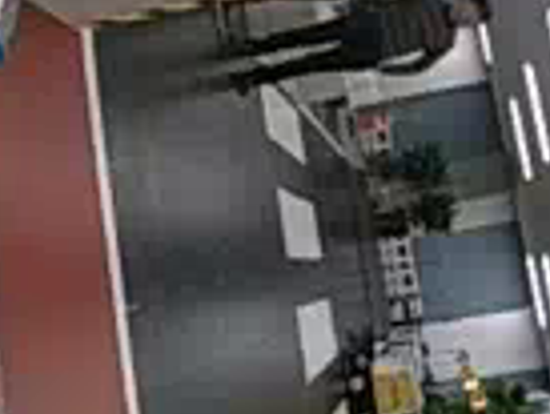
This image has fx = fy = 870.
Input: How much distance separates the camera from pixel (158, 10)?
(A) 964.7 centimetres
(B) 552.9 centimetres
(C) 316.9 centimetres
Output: C
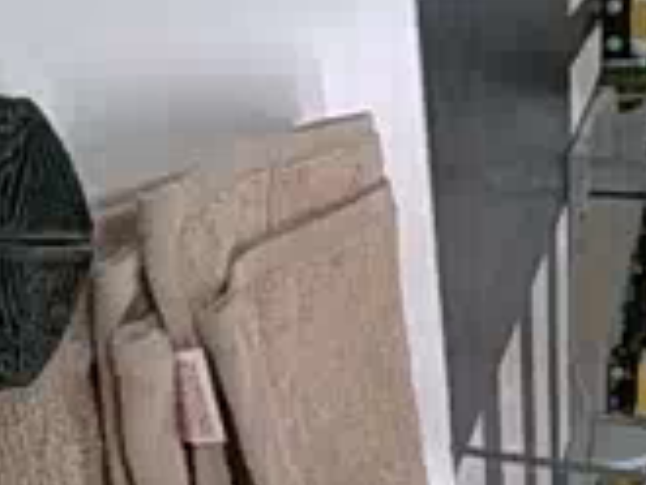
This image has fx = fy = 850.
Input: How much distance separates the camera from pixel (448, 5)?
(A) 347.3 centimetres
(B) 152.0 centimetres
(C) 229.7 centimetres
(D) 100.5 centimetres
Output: A
